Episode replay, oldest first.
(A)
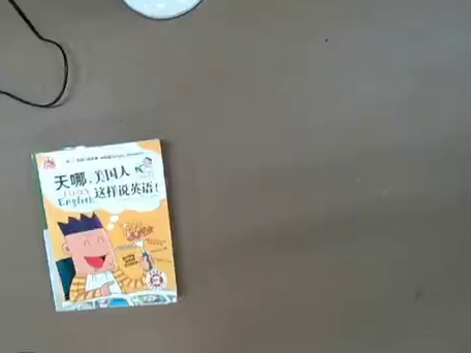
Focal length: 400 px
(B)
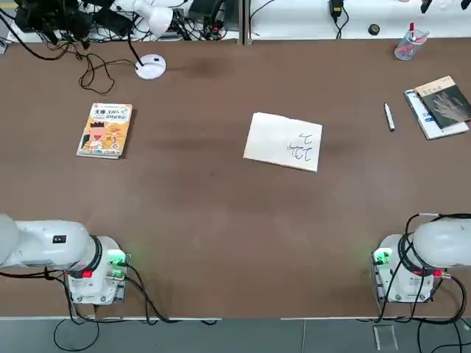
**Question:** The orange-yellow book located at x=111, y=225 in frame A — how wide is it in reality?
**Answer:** 18.4 centimetres

